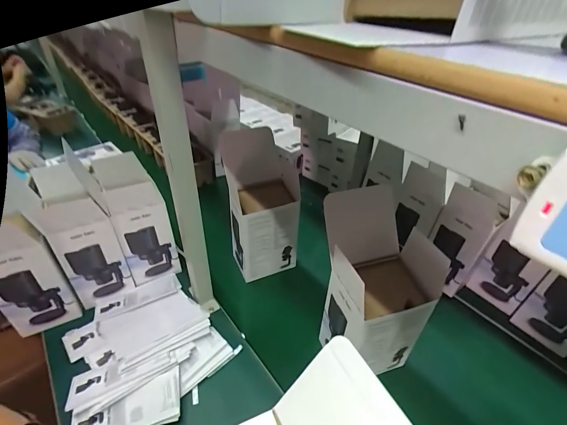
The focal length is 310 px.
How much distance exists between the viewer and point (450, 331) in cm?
73.7

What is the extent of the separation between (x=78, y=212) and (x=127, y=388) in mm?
341

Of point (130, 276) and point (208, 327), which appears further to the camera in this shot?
point (130, 276)

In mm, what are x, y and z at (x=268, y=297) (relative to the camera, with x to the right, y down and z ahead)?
(-44, 247, 895)

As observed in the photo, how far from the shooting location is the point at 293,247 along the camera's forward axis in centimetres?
84.0

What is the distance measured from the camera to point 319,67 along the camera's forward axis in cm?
24.0

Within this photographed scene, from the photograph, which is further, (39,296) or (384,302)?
(39,296)

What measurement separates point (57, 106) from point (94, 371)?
1302 mm

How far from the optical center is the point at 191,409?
57.8 cm

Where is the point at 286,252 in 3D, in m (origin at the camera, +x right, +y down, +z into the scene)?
(0.009, 0.107, 0.820)

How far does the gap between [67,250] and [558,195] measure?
2.440ft

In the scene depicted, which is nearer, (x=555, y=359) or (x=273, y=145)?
(x=555, y=359)

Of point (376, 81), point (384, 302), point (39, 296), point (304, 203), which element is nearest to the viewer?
point (376, 81)

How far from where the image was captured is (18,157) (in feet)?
3.204

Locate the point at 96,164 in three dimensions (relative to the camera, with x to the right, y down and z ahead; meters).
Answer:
(-0.434, -0.111, 0.717)

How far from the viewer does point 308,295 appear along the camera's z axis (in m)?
0.872

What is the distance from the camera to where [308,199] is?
47.41 inches

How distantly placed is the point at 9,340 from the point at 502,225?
4.267 feet

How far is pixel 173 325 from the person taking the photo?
67.3 centimetres

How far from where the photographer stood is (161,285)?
77.9 cm

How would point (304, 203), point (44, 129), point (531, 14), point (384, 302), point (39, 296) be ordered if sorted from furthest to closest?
point (44, 129)
point (304, 203)
point (39, 296)
point (384, 302)
point (531, 14)

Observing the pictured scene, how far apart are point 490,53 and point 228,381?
2.161ft

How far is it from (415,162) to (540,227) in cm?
65.7
